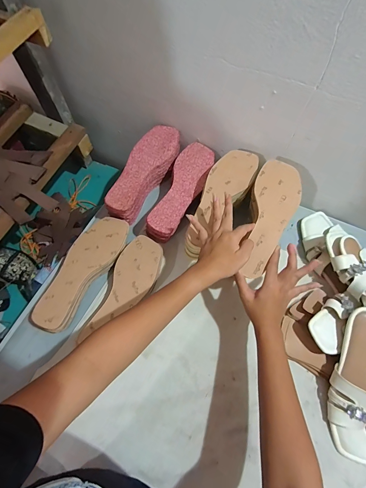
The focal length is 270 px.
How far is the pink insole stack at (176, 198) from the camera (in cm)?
61.3
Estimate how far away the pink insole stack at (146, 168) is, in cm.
63.1
